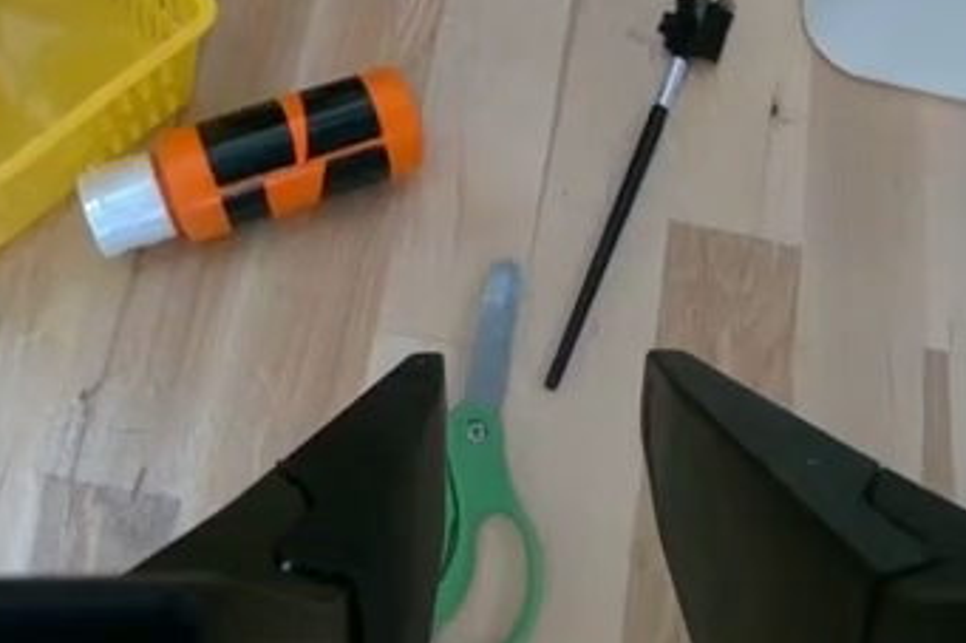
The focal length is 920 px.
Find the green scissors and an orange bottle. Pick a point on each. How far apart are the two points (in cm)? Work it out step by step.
Green scissors: pixel (483, 497), depth ≈ 26.9 cm
Orange bottle: pixel (250, 168), depth ≈ 26.2 cm
Offset across the image ≈ 11.6 cm
Depth offset = 26.9 − 26.2 = 0.7 cm
Total distance = √(offset across the image² + depth offset²) = √(11.6² + 0.7²) = 11.6 cm
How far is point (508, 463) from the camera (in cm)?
27.4
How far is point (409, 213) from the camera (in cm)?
29.6
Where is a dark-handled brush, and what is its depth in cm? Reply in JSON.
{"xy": [698, 26], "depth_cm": 32.5}
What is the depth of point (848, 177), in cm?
31.8
